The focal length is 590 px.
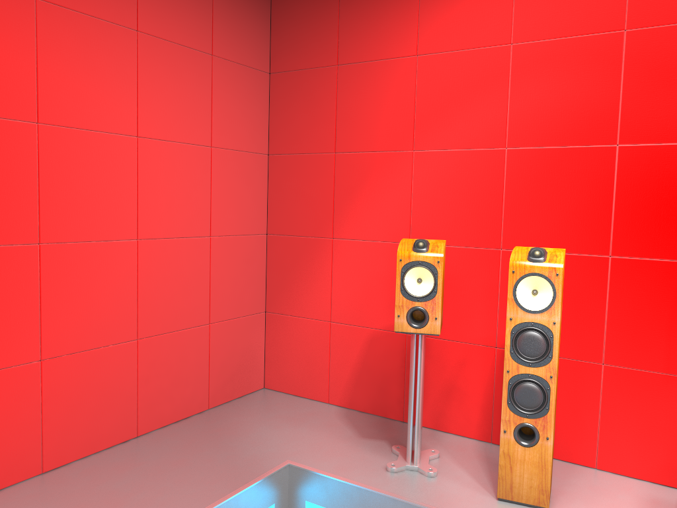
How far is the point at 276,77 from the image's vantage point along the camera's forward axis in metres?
3.61

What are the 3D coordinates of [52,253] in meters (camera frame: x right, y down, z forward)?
(-1.23, 0.00, 2.52)

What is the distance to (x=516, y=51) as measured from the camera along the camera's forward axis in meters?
2.84

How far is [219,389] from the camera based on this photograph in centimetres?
345

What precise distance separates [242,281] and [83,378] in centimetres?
113

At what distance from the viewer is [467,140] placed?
2.99 metres

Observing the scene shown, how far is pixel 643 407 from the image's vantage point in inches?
103

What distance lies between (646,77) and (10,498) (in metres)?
3.17

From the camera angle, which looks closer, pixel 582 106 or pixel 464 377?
pixel 582 106

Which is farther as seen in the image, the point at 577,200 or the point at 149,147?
the point at 149,147

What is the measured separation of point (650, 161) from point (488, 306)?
99cm

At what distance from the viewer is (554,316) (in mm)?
2291

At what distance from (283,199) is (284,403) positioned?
4.08ft

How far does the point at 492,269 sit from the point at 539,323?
67 centimetres

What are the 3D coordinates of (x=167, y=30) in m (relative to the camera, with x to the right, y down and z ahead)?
(-0.86, -1.12, 2.95)

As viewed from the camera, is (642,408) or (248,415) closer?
(642,408)

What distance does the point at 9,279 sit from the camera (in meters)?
2.37

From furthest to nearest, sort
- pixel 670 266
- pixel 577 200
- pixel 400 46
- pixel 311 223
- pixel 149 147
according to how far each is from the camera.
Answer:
pixel 311 223 → pixel 400 46 → pixel 149 147 → pixel 577 200 → pixel 670 266

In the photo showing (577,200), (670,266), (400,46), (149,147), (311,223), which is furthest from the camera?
(311,223)

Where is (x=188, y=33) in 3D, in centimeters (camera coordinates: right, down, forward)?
(-78, -115, 307)

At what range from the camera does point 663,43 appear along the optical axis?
8.22ft

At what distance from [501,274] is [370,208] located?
2.70 feet

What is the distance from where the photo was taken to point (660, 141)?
2.53 meters
